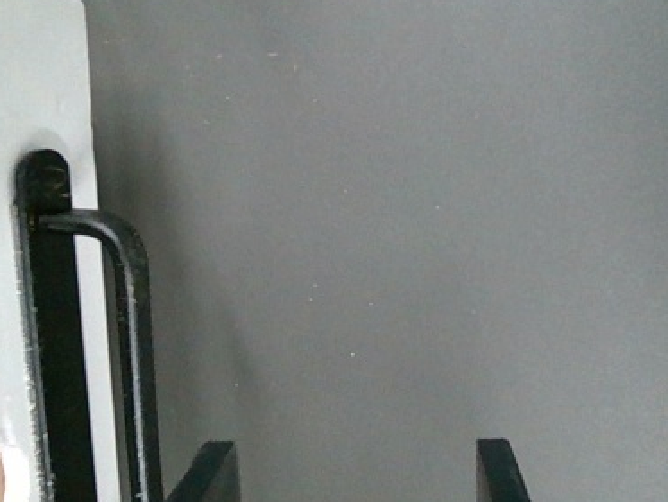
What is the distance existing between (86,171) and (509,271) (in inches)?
8.79

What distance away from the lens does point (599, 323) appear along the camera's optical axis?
0.38m

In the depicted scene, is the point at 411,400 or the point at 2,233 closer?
the point at 2,233

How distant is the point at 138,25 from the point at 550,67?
0.22 m

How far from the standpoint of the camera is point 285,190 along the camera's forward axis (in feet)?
1.29

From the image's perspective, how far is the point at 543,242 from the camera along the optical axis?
1.232ft

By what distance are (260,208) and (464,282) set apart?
0.12 meters

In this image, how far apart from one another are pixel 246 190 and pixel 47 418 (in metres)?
0.18

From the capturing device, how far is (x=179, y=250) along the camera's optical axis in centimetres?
41.2

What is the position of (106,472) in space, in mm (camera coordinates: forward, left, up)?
(282, 88, -87)

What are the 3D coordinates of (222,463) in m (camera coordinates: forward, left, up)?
(0.152, 0.023, -0.045)

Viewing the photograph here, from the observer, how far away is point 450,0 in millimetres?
358

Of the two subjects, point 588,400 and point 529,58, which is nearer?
point 529,58

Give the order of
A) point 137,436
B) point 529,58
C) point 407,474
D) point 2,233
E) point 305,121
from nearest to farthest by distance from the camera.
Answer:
point 2,233
point 137,436
point 529,58
point 305,121
point 407,474

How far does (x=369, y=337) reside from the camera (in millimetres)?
404

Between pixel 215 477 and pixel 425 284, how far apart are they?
0.26m

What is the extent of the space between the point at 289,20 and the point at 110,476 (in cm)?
23.9

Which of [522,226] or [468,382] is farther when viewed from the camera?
[468,382]

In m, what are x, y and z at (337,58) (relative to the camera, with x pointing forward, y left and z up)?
(0.374, -0.002, 0.104)

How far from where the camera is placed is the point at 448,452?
411 mm

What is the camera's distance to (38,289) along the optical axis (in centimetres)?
24.6

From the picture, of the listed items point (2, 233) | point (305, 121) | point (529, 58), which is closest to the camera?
point (2, 233)

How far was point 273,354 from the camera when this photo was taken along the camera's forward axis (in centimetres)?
41.6
